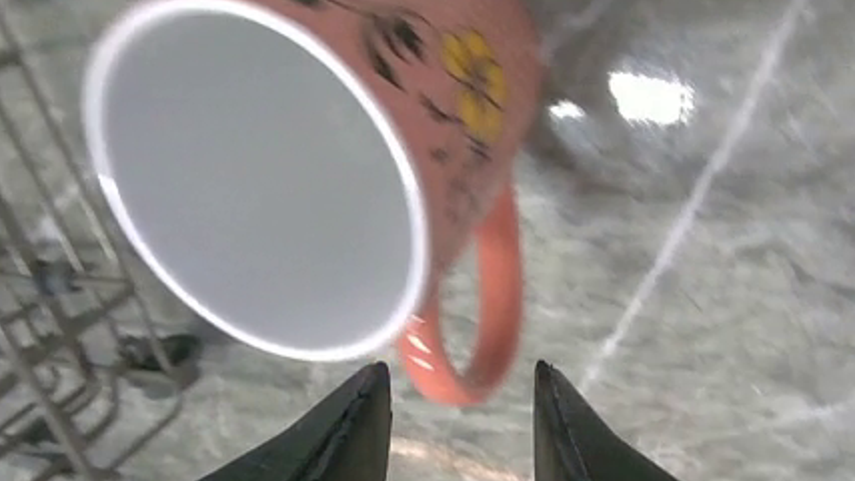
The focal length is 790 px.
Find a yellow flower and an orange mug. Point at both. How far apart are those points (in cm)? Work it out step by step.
Yellow flower: at (473, 65), depth ~ 16.4 cm
Orange mug: at (307, 129), depth ~ 19.1 cm
Gap across the image ~ 4.2 cm
Depth gap = 19.1 - 16.4 = 2.7 cm
Straight-line distance = sqrt(gap across the image**2 + depth gap**2) = sqrt(4.2**2 + 2.7**2) = 5.0 cm
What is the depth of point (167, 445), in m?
0.44
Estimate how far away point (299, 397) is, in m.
0.36
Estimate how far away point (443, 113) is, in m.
0.15
